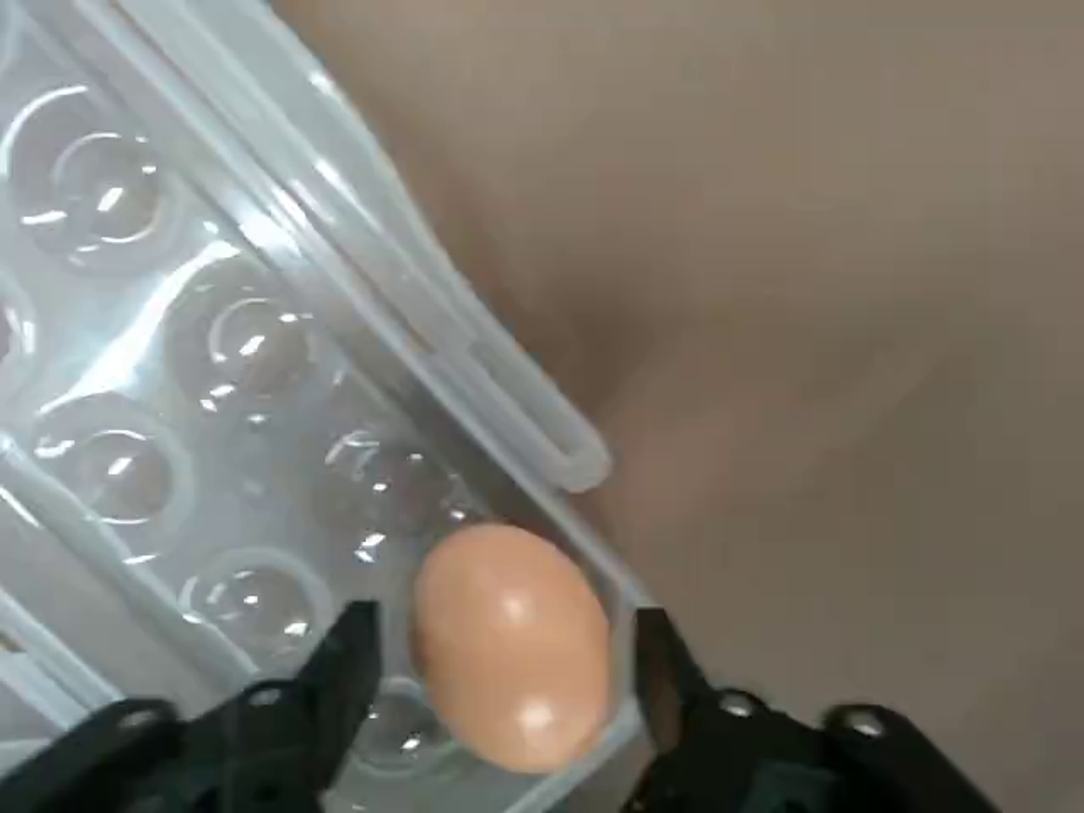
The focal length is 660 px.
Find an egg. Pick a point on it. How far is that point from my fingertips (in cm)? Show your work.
Where the fingertips would meet: pixel (510, 629), depth ≈ 15.6 cm
Egg: pixel (510, 619), depth ≈ 12.7 cm
Ahead = object depth − fingertip depth = 12.7 − 15.6 = -2.9 cm
Right of the fingertips ≈ 0.2 cm
Down from the fingertips ≈ -1.1 cm
Straight-line distance = √(ahead² + right² + down²) = √((-2.9)² + 0.2² + (-1.1)²) = 3.1 cm
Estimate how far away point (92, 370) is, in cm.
15.4
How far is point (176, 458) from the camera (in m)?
0.159
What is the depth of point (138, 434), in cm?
15.7
